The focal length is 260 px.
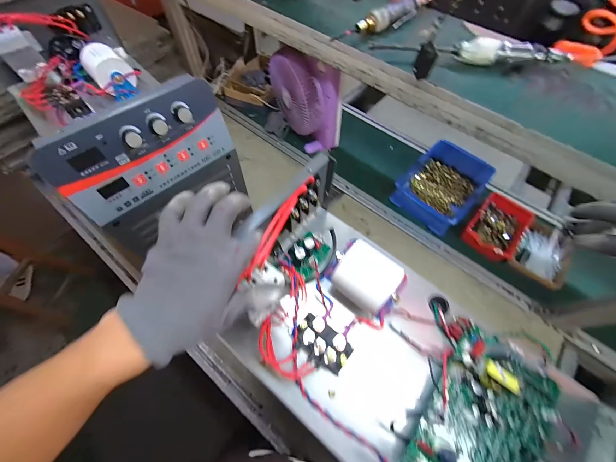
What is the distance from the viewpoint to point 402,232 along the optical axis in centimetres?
78.2

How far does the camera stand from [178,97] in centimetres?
39.2

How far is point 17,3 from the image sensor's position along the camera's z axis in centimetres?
48.4

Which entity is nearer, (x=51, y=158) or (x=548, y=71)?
(x=51, y=158)

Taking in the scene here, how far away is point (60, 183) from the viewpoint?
0.348 m

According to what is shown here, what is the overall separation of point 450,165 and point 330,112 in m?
0.450

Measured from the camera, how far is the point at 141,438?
1.085 metres

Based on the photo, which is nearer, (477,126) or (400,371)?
(400,371)

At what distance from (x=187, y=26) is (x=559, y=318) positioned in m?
1.446

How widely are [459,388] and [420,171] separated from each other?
750 millimetres

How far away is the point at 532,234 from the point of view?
80.0cm

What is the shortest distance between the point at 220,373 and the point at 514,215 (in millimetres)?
938

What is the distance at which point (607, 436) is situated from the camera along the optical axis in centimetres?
31.4

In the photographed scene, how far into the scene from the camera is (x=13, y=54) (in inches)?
19.58

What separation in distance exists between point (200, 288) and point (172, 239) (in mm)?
51

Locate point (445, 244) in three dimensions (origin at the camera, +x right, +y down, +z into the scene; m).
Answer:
(0.417, 0.042, 0.795)

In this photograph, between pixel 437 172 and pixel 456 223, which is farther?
pixel 437 172

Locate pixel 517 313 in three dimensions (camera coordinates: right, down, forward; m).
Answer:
(0.560, 0.220, 0.698)

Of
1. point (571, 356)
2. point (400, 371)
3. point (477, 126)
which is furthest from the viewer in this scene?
point (571, 356)

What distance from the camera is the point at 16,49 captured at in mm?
496

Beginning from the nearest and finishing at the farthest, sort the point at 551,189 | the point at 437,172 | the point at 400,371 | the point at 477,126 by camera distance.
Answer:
the point at 400,371
the point at 477,126
the point at 437,172
the point at 551,189

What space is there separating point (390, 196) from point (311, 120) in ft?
1.174

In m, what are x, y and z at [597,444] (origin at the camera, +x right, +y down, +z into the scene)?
(0.353, 0.261, 0.319)
